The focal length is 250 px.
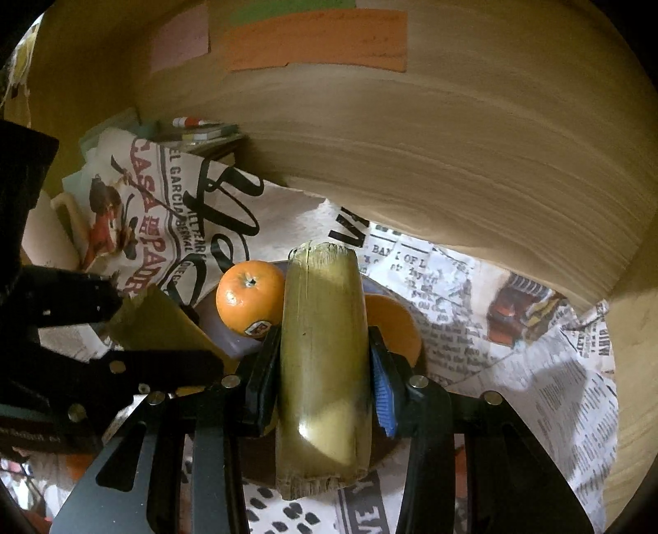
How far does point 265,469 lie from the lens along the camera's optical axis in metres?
0.118

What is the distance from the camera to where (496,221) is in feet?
0.676

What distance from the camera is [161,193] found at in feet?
0.719

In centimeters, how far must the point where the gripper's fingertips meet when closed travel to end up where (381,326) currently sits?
3.9

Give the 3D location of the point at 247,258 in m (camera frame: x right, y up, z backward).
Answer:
(-0.080, 0.015, -0.266)

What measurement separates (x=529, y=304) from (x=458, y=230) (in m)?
0.129

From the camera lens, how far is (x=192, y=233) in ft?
0.826

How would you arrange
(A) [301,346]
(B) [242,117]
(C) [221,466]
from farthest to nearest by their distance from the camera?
(B) [242,117] > (A) [301,346] > (C) [221,466]

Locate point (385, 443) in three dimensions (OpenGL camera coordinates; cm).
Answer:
(4.0, -10.8, -13.0)

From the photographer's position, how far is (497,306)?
9.08 inches

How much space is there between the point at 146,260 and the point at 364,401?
0.308m

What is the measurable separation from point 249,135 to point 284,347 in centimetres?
27.8

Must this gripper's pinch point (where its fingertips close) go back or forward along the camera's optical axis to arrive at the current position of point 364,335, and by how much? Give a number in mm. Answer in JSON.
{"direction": "back", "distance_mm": 29}

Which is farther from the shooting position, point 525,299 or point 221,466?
point 525,299

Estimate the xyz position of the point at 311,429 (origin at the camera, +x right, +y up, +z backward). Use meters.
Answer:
(-0.003, -0.052, -0.072)

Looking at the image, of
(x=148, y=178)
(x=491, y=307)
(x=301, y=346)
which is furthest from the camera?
(x=491, y=307)

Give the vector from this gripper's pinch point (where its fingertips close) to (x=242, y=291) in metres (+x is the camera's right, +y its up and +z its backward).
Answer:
(-0.058, 0.023, -0.047)

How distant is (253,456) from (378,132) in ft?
0.923

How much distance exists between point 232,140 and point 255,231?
120 mm

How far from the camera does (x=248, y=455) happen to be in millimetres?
125

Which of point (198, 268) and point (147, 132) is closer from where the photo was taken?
point (198, 268)

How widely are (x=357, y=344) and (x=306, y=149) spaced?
0.233 metres

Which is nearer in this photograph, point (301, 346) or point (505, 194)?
point (301, 346)

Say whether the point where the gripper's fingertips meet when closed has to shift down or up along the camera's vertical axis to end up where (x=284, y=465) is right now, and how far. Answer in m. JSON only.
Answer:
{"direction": "down", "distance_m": 0.030}

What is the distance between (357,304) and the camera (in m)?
0.106

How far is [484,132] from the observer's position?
16.2 centimetres

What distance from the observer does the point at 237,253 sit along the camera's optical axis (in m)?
0.267
